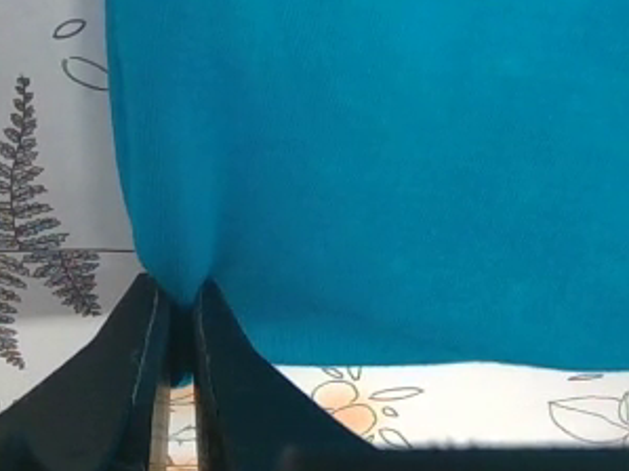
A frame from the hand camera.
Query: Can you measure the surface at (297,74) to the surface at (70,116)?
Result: 3.6 centimetres
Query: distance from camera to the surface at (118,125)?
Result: 12.5 centimetres
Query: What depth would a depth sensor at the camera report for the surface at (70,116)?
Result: 12.4 centimetres
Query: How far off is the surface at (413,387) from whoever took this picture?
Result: 17.9 centimetres
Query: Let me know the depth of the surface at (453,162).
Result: 14.0 centimetres
